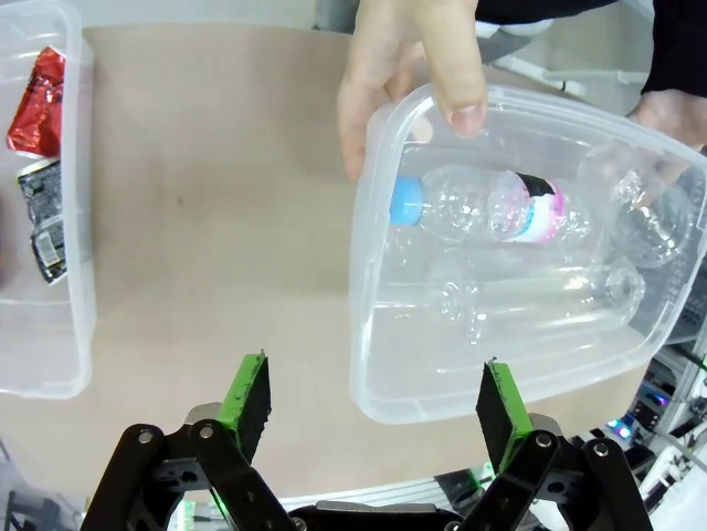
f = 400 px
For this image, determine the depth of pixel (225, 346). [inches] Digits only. 16.5
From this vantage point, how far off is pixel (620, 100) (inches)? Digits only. 54.7
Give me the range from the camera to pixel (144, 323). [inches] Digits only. 15.1
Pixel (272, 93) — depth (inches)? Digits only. 13.5
